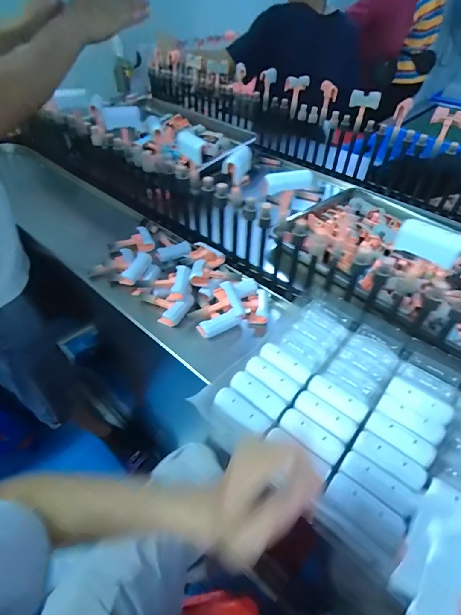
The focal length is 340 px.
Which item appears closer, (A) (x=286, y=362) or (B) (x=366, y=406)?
(B) (x=366, y=406)

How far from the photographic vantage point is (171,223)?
89.4cm

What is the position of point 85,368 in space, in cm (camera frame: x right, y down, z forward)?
(-68.1, 28.8, 158.1)

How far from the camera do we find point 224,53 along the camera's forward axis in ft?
4.215

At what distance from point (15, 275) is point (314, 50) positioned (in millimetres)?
1496

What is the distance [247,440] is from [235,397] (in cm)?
5.3

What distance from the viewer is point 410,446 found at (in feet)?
1.267

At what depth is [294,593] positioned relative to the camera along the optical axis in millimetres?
1036

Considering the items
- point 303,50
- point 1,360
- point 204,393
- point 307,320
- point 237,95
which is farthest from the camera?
point 303,50

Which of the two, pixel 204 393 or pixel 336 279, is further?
pixel 336 279

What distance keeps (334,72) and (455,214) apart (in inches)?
38.87

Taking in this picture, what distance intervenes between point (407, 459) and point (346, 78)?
1.736m

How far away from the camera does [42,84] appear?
1.780 ft

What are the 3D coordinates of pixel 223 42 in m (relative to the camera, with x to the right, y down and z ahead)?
(-0.039, -1.457, 1.849)

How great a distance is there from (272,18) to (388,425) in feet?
5.260

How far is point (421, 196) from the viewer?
1012mm

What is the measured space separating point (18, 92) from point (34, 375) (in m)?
0.762

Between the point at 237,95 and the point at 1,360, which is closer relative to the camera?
the point at 1,360

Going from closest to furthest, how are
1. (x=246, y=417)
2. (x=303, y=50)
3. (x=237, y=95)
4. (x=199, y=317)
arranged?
(x=246, y=417)
(x=199, y=317)
(x=237, y=95)
(x=303, y=50)

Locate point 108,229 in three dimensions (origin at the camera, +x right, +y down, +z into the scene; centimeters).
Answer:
(-49.3, -31.6, 135.7)

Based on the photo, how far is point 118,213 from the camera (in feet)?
4.343

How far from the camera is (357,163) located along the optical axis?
1.088m

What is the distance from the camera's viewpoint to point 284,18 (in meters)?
1.357
